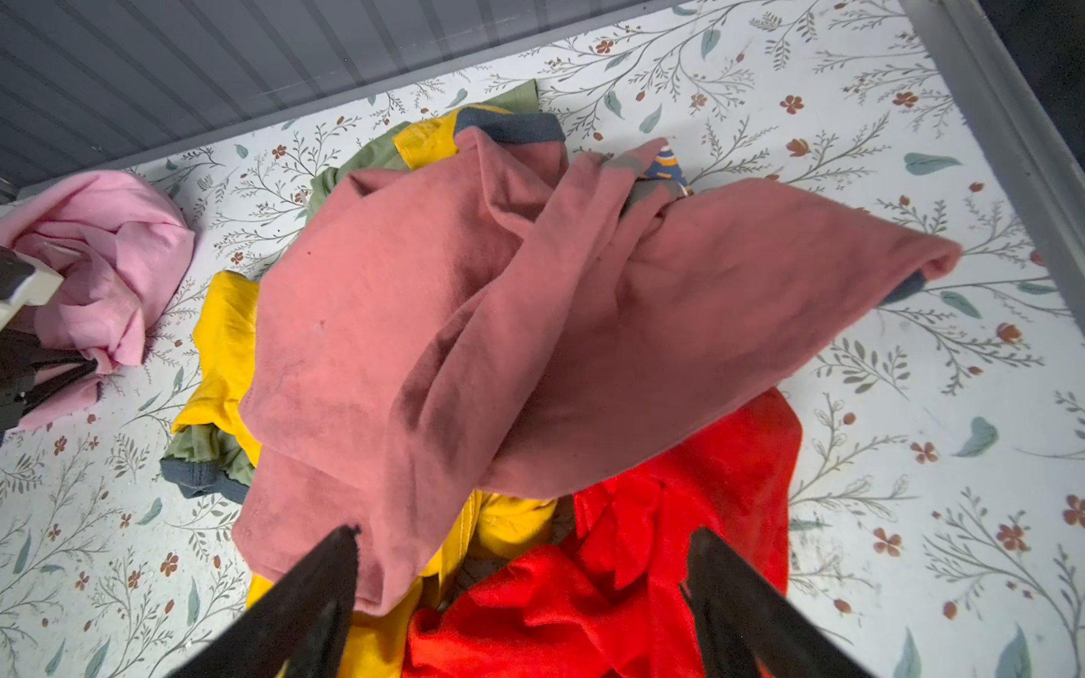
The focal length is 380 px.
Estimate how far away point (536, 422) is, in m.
0.156
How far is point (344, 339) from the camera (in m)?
0.195
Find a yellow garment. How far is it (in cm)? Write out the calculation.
Pixel: (224, 335)
Opposite edges: (218, 428), (251, 281)
Span in pixels = sqrt((251 - 218)^2 + (428 - 281)^2) = 151 px
Actual span: about 11.6 cm
Depth = focal length * actual span / span in pixels = 380 * 11.6 / 151 = 29.2 cm
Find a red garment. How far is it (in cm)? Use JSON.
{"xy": [582, 611], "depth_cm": 18.9}
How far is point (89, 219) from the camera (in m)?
0.383
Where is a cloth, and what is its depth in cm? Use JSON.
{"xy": [103, 229], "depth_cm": 38.6}
